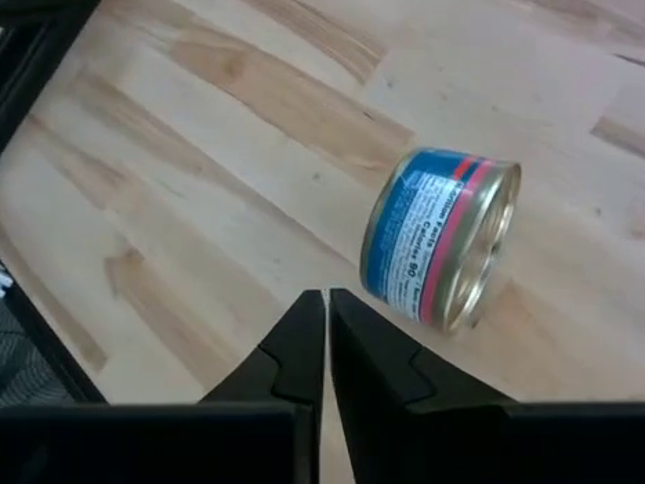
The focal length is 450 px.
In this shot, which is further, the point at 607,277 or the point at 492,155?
the point at 492,155

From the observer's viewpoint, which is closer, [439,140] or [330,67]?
[439,140]

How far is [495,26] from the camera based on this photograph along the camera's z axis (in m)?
0.28

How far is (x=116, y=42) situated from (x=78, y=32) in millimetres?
54

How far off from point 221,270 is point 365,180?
11.4cm

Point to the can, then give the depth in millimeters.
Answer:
(441, 238), 180 millimeters

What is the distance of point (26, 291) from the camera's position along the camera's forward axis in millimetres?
364

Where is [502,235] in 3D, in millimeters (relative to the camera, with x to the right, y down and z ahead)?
(96, -4, 249)

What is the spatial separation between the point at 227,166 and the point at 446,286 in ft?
0.64

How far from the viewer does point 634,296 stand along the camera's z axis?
0.23 metres

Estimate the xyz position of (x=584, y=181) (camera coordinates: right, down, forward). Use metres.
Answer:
(0.137, -0.032, 0.245)

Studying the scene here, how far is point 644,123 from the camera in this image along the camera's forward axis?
0.24m

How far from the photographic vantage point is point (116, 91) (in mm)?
373

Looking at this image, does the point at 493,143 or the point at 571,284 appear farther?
the point at 493,143

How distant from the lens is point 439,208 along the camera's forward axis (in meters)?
0.18

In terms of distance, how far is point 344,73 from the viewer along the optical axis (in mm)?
303

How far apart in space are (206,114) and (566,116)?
0.781 feet

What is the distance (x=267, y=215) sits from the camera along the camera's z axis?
0.30 metres
